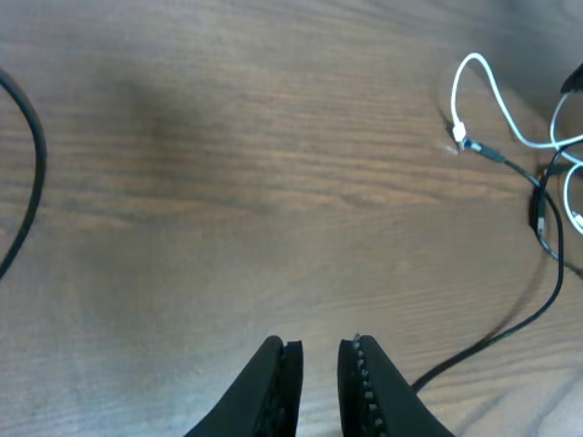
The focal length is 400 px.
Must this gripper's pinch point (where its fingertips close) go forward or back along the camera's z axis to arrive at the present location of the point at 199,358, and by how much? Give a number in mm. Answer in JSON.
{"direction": "forward", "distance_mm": 181}

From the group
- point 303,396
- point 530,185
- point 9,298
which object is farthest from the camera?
point 530,185

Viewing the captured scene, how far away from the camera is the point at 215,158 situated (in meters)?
0.318

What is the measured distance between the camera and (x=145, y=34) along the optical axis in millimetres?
329

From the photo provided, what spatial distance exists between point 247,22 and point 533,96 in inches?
13.65

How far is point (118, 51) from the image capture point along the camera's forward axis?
318mm

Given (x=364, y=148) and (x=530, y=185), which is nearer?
(x=364, y=148)

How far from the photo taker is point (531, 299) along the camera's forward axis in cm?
37.2

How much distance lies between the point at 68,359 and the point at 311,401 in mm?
164

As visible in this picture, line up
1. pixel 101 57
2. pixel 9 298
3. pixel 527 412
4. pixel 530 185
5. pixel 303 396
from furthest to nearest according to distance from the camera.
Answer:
pixel 530 185 → pixel 527 412 → pixel 101 57 → pixel 303 396 → pixel 9 298

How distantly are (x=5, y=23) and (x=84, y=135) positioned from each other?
100 millimetres

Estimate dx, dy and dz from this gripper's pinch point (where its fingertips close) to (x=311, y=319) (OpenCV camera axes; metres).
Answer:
(0.010, 0.044, 0.210)

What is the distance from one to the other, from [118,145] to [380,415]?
0.942 ft

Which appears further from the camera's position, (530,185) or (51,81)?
(530,185)

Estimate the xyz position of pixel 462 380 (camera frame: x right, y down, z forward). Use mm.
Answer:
(147, 139, 327)

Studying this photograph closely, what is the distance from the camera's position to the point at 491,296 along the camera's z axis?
359 millimetres

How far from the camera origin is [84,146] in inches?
11.50

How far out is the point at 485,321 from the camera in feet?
1.147

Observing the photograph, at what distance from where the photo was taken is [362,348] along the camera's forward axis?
0.087 metres

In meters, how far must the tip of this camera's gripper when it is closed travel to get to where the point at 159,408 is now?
0.210

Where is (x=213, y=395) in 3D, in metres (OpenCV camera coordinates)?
(-0.053, 0.120, 0.272)

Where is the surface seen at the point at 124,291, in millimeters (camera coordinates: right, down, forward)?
(-112, 49, 274)

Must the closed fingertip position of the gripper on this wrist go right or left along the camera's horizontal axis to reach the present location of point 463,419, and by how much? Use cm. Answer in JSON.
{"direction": "right", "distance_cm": 13.8}

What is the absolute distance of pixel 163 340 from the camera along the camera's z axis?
0.894 feet

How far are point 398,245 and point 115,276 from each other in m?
0.225

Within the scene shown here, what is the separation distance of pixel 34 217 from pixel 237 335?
0.156m
